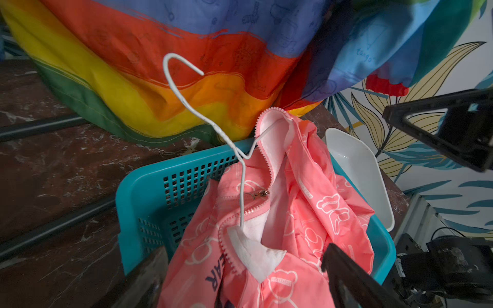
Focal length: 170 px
Q: How far is the teal perforated plastic basket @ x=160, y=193 displaced sideways from the gripper fingers in m?
A: 0.119 metres left.
Q: Per the end effector's camera, does it need to go up or down to point at the thin pink bear-print hooded jacket?
A: Down.
Q: how far left or right do the fingers have to go to be in line with the thin pink bear-print hooded jacket
In m, please.
A: 0.007 metres right.
Q: Determine if the end effector, advanced 0.24 metres along its pointing direction, would still be short of the teal perforated plastic basket. True or false?
A: False.
